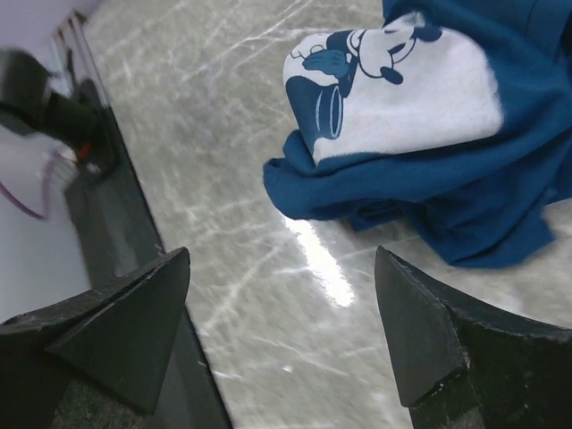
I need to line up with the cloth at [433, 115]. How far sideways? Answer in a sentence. The TCP must translate sideways to align with the cloth at [433, 115], by 8.7 centimetres to the right.
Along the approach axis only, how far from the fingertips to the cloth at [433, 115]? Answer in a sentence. Only counting the approach direction, the cloth at [433, 115] is forward of the fingertip plane by 9.5 centimetres.
